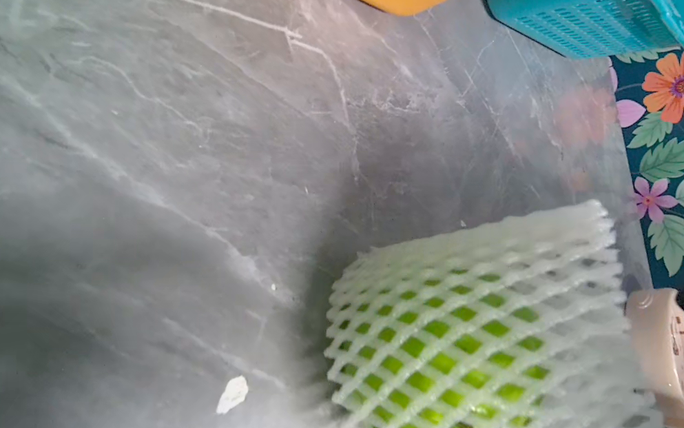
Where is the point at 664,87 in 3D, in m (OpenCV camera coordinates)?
(0.446, -0.164, 0.645)

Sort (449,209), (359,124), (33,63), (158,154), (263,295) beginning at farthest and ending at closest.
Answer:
1. (449,209)
2. (359,124)
3. (263,295)
4. (158,154)
5. (33,63)

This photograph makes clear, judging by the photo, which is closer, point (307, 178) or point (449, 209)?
point (307, 178)

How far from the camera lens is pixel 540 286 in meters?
0.143

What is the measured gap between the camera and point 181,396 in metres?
0.141

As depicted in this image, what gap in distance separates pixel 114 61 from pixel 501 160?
0.885 ft

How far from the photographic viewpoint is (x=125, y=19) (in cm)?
14.8

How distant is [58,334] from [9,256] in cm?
2.3

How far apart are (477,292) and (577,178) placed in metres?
0.371

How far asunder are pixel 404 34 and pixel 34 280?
0.222 m

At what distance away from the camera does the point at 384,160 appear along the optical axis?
235 mm

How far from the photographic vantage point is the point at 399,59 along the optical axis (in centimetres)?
26.1

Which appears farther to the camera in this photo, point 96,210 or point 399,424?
point 399,424

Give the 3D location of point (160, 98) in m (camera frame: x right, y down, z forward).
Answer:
(-0.060, -0.036, 0.152)

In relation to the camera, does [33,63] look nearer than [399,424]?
Yes

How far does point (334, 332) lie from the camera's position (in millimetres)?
181

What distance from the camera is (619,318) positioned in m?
0.137

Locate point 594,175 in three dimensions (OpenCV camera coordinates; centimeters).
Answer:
(27.3, -3.9, 50.3)

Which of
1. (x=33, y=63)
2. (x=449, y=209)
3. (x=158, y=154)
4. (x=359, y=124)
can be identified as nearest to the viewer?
(x=33, y=63)

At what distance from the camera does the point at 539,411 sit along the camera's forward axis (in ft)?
0.448

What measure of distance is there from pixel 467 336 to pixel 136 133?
0.120 metres

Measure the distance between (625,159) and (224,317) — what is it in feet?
2.033

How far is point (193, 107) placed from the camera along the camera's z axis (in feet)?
0.527
